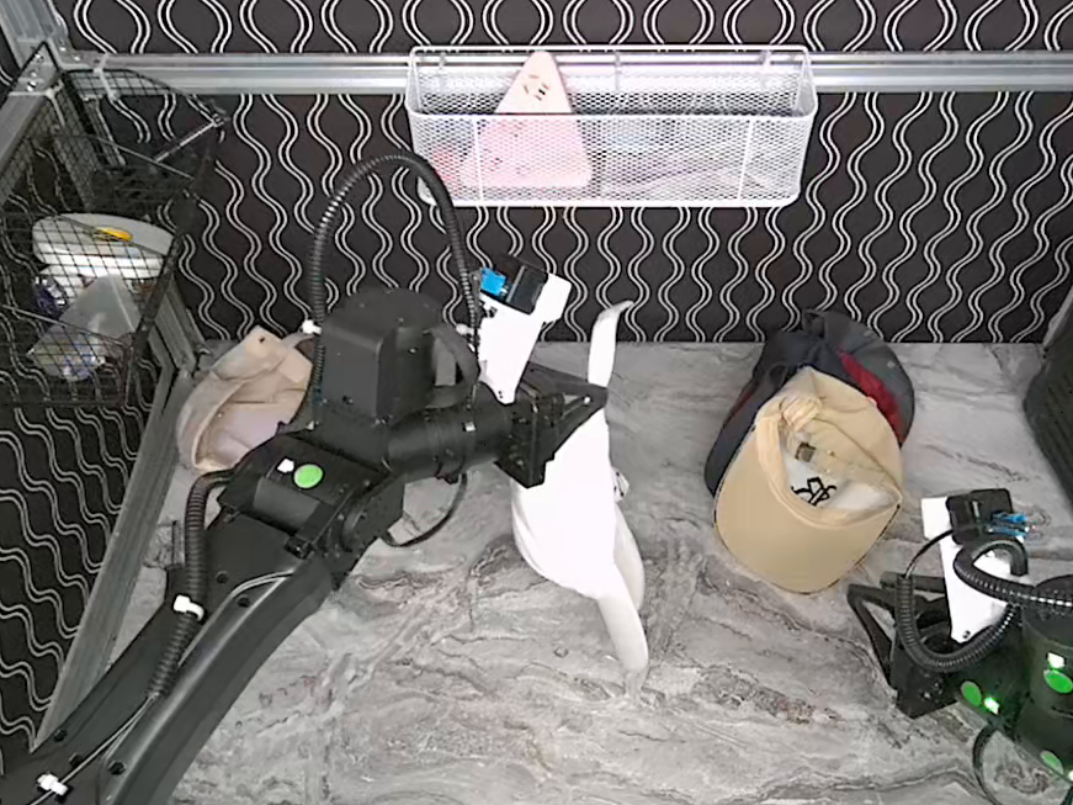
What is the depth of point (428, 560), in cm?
102.6
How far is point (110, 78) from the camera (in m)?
0.931
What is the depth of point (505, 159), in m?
0.907
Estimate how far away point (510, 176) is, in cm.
91.2
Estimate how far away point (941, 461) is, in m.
1.119
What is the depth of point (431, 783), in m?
0.875
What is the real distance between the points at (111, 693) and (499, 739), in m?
0.512
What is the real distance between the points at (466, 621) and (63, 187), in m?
0.646
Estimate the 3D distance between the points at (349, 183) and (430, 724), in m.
0.593
